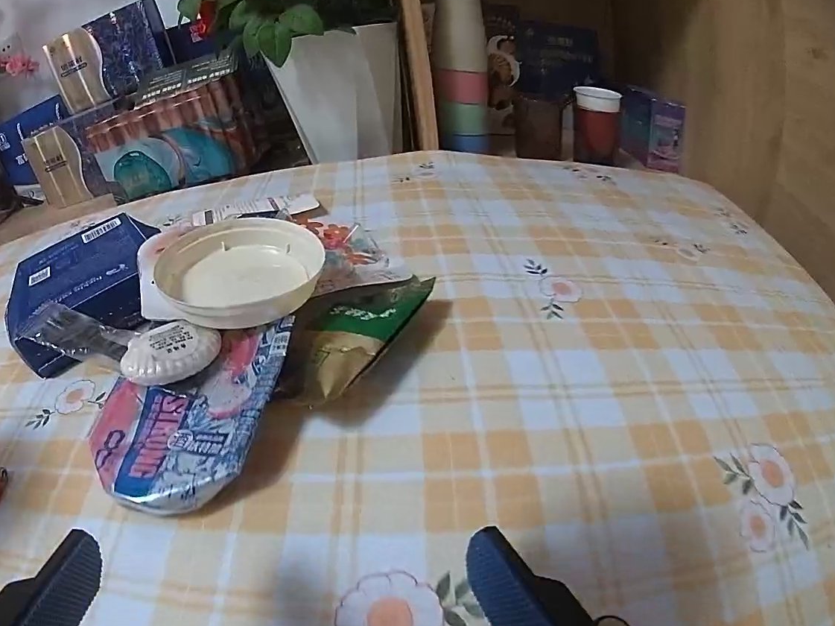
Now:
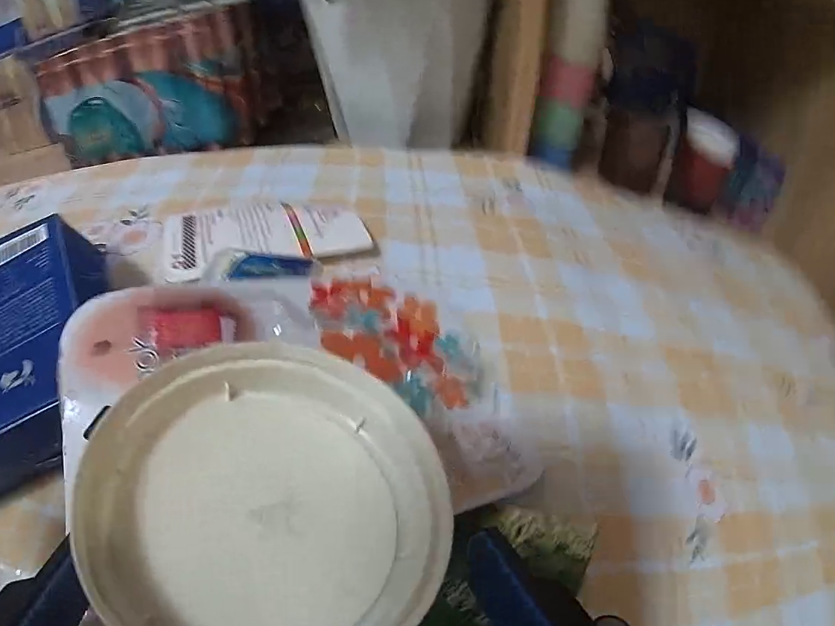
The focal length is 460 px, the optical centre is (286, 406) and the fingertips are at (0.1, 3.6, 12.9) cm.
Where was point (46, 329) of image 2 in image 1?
[129, 253]
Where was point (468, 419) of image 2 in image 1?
[366, 267]
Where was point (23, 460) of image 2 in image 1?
[116, 311]
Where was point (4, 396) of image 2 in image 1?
[110, 277]
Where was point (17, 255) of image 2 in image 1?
[102, 233]
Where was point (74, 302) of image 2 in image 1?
[144, 241]
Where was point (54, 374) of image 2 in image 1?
[136, 264]
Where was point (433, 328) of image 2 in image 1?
[346, 236]
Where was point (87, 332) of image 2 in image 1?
[152, 246]
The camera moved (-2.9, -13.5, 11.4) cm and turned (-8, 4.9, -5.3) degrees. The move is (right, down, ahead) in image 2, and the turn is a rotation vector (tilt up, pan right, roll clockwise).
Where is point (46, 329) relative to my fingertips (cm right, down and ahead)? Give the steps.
In image 1: (129, 253)
Lens distortion: too large to triangulate
Estimated depth ≈ 16.7 cm
Right of the camera ≈ -9.7 cm
Down from the camera ≈ -3.1 cm
From the fingertips = (right, down, depth) − fingertips = (-9.7, -3.1, 16.7) − (0.1, 3.6, 12.9) = (-9.8, -6.7, 3.8) cm
Would the fingertips close on that exact spot? no
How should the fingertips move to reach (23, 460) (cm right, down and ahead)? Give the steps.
In image 1: (116, 311)
Lens distortion: too large to triangulate
Estimated depth ≈ 15.3 cm
Right of the camera ≈ -10.0 cm
Down from the camera ≈ 2.0 cm
From the fingertips = (right, down, depth) − fingertips = (-10.0, 2.0, 15.3) − (0.1, 3.6, 12.9) = (-10.1, -1.6, 2.4) cm
Would the fingertips close on that exact spot? no
